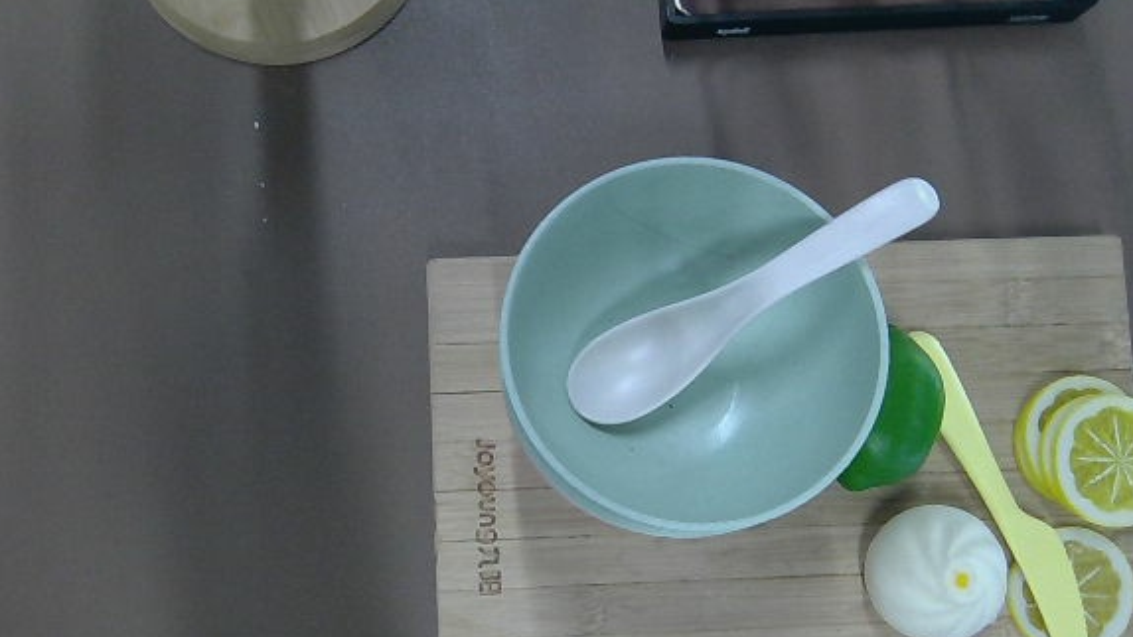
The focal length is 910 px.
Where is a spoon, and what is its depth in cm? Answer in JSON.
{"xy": [644, 359], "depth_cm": 35.4}
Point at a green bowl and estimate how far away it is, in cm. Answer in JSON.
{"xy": [776, 419], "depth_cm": 35.2}
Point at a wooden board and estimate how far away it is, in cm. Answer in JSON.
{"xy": [271, 8], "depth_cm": 43.2}
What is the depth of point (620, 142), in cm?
44.3
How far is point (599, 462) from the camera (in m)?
0.347
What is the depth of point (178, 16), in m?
0.432
